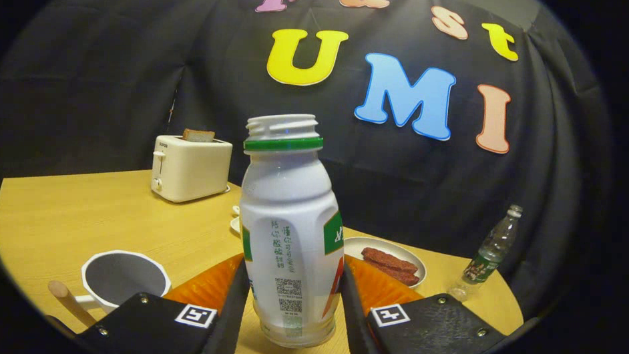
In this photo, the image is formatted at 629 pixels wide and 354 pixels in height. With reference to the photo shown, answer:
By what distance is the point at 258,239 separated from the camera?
0.089 meters

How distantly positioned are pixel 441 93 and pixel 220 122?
2.818 ft

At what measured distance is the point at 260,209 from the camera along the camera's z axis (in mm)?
87

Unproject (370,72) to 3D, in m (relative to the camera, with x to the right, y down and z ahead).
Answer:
(0.197, -0.403, 0.649)

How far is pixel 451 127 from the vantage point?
60.1 centimetres

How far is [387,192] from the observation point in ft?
2.249

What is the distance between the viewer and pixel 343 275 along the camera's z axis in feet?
0.367

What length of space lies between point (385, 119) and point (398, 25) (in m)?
0.458

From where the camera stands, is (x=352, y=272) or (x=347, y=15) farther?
(x=347, y=15)

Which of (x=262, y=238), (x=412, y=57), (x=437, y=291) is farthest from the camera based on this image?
(x=412, y=57)

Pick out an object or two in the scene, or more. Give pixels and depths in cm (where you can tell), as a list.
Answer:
- table [65,216]
- bottle [291,235]: 8.7 cm

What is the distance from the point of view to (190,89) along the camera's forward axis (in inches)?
33.57

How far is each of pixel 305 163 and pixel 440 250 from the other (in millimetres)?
790

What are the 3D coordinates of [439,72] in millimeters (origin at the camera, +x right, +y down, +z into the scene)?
(440, -402, 581)

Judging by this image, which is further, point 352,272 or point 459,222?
point 459,222

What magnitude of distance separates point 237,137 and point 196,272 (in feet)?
2.214

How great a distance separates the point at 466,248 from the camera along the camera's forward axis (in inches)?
24.46

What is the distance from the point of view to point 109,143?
0.614 m
